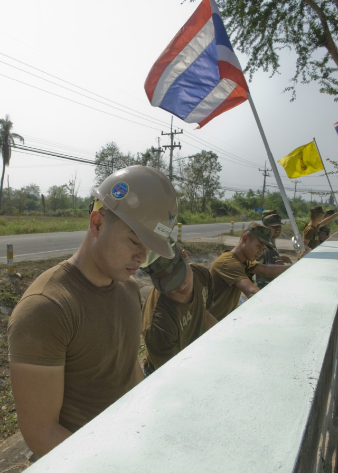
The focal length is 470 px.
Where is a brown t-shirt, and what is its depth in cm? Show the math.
Position in the image: (79, 337)
Edges: (50, 269), (108, 405)
Span in pixels = sqrt((108 - 50)**2 + (405 - 269)**2) = 148 px
Physical span ~ 37.3 cm
Depth = focal length * physical span / span in pixels = 470 * 37.3 / 148 = 118.5 cm
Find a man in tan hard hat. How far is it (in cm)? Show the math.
Position in the image: (88, 311)
Edges: (31, 448), (151, 168)
Span in pixels = sqrt((151 - 31)**2 + (448 - 168)**2) = 305 px
Physical span ~ 79.1 cm
Depth = focal length * physical span / span in pixels = 470 * 79.1 / 305 = 121.9 cm
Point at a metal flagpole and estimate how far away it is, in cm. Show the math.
Position in the image: (278, 177)
Edges: (247, 93), (303, 250)
Span in pixels = sqrt((303 - 247)**2 + (250 - 93)**2) = 167 px
Physical span ~ 114.4 cm
Depth = focal length * physical span / span in pixels = 470 * 114.4 / 167 = 322.0 cm
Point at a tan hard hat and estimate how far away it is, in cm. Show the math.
Position in the image: (142, 204)
Edges: (115, 171), (174, 254)
Span in pixels = sqrt((174 - 115)**2 + (254 - 171)**2) = 102 px
Physical span ~ 27.2 cm
Depth = focal length * physical span / span in pixels = 470 * 27.2 / 102 = 125.3 cm
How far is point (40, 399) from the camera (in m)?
1.05
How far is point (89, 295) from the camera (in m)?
1.21
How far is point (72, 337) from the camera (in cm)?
112.5
